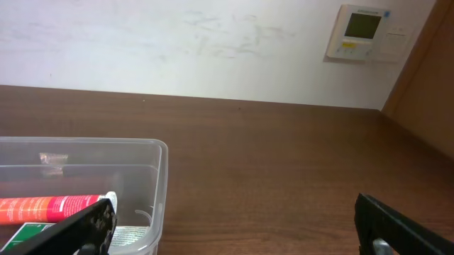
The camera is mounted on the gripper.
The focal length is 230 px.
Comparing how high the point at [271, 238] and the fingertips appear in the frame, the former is lower.
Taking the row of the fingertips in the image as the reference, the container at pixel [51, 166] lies above it.
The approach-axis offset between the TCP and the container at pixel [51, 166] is 14.8 cm.
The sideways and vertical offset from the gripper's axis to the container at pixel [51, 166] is 20.2 cm to the left and 8.1 cm down.
